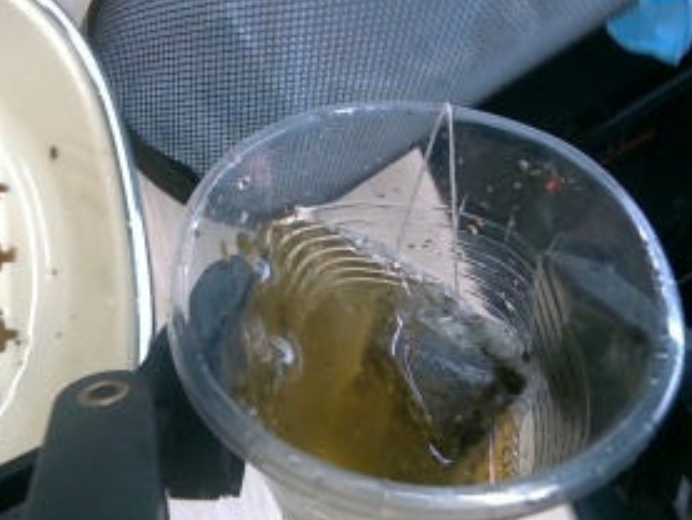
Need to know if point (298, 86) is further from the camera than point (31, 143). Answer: Yes
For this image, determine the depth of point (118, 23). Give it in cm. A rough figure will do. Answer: Point (118, 23) lies at roughly 27 cm from the camera.
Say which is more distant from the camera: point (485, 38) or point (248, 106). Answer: Comparing point (248, 106) and point (485, 38), the more distant object is point (248, 106).
